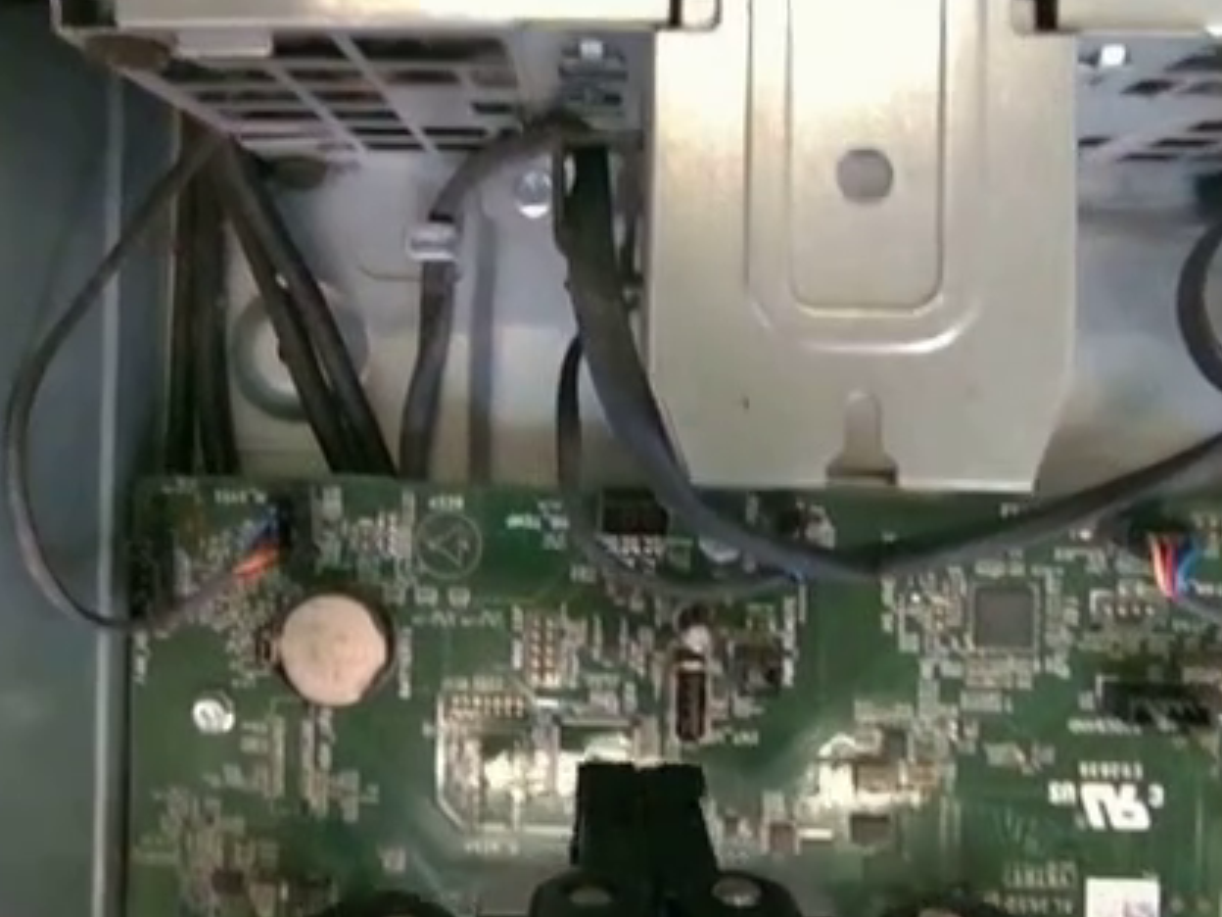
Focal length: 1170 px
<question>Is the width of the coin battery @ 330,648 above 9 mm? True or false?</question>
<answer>true</answer>
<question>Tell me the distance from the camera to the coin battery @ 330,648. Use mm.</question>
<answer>212 mm</answer>
